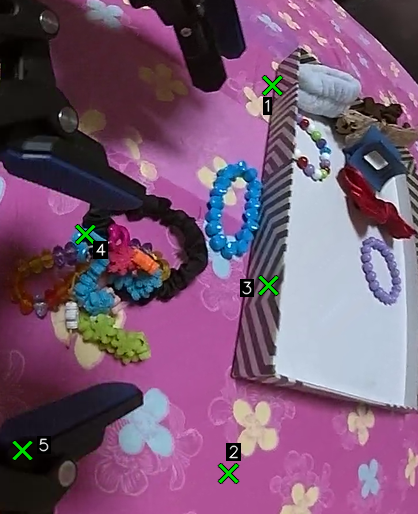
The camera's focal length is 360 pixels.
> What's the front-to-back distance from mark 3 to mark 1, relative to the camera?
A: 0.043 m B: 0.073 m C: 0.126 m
C
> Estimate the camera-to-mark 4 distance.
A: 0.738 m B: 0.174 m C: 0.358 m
B
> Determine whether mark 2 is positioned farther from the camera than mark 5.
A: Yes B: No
A
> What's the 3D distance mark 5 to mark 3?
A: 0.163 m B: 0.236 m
A
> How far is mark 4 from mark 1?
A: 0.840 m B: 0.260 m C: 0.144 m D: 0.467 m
B
